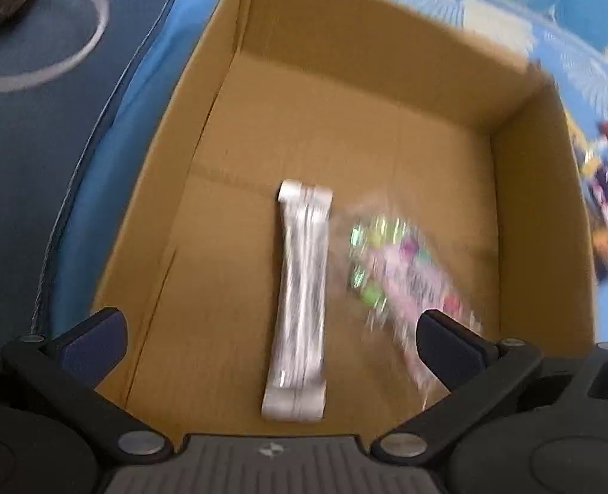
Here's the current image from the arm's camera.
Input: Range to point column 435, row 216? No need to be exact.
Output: 36 centimeters
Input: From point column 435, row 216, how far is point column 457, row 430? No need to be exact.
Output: 31 centimeters
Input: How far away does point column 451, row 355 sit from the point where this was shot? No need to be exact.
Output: 12 centimeters
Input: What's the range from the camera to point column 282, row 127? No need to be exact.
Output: 35 centimeters
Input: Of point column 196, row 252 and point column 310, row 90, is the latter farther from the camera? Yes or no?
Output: yes
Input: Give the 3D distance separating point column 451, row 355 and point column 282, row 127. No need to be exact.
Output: 27 centimeters
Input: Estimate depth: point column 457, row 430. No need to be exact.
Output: 7 centimeters
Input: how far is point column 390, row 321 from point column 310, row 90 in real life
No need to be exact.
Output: 21 centimeters
